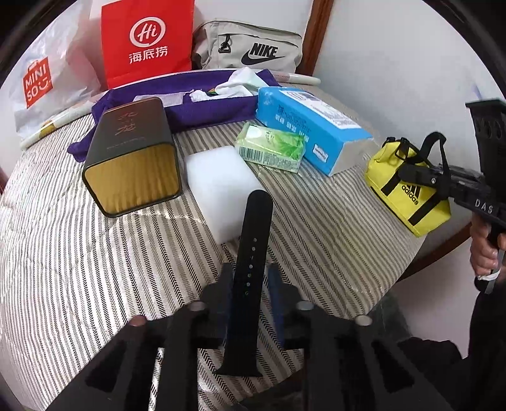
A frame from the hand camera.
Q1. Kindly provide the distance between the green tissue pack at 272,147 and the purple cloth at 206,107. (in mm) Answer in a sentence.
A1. Measured point to point, the green tissue pack at 272,147 and the purple cloth at 206,107 are 117 mm apart.

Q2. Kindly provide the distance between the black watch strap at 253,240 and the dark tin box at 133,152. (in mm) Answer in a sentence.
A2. Measured point to point, the black watch strap at 253,240 and the dark tin box at 133,152 are 108 mm apart.

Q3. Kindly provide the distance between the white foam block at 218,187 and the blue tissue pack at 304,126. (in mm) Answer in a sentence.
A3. Measured point to point, the white foam block at 218,187 and the blue tissue pack at 304,126 are 140 mm apart.

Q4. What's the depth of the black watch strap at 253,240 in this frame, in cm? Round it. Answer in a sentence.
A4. The black watch strap at 253,240 has a depth from the camera of 13 cm.

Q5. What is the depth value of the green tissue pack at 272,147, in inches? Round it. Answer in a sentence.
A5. Along the camera's viewing axis, the green tissue pack at 272,147 is 8 in out.

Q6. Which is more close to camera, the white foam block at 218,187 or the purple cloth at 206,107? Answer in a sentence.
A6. Of the white foam block at 218,187 and the purple cloth at 206,107, the shallower in depth is the white foam block.

